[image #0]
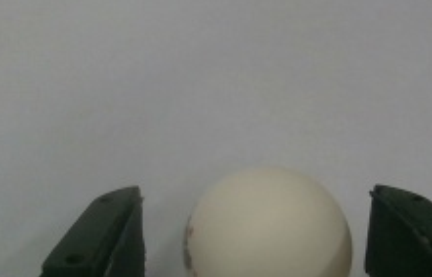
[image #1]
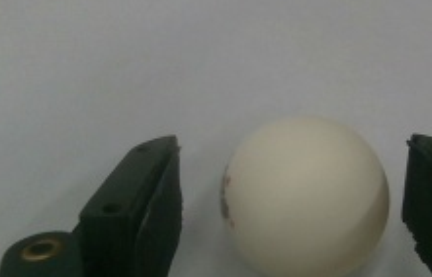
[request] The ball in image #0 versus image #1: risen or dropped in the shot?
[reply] dropped
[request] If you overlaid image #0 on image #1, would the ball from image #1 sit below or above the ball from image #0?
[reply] above
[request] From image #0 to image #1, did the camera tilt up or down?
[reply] down
